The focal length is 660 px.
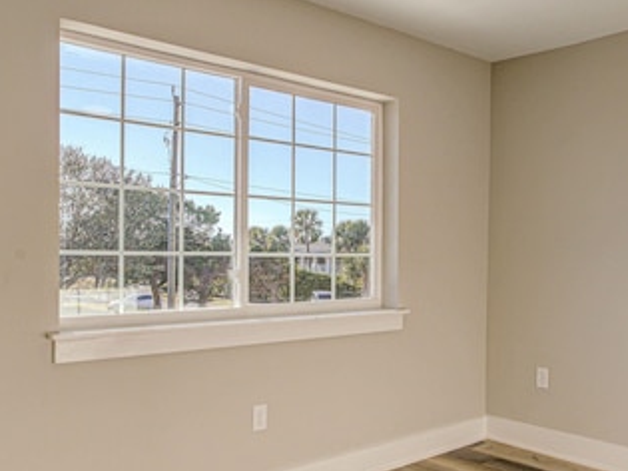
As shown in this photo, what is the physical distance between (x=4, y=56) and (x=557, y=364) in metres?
3.17

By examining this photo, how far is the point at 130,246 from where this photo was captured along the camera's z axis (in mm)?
2784

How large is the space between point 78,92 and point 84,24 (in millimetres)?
258

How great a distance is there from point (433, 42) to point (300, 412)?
2.23 m

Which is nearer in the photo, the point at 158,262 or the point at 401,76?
the point at 158,262

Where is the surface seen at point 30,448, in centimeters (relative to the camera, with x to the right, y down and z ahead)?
(-102, 78, 245)

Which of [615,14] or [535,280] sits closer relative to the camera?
[615,14]

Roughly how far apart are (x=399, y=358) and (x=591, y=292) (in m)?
1.15

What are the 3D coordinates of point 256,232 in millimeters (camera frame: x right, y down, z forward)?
(-270, -11, 3183)

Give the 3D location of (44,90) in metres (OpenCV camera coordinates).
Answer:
(-0.98, -0.53, 2.52)

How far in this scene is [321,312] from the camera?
340cm

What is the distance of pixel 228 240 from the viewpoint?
10.1ft

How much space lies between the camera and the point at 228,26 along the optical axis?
2992 millimetres

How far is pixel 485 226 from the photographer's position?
417 cm

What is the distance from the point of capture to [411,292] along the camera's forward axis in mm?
3729

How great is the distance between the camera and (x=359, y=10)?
3396 mm

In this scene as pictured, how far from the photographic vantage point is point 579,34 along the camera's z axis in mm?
3602

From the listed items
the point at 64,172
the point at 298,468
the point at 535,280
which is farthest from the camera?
the point at 535,280

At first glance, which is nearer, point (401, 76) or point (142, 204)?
point (142, 204)

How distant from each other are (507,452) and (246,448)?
172cm

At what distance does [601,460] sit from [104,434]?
8.63ft

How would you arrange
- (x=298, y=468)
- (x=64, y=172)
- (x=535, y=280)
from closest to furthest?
(x=64, y=172)
(x=298, y=468)
(x=535, y=280)

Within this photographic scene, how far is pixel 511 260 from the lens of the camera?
13.3 feet
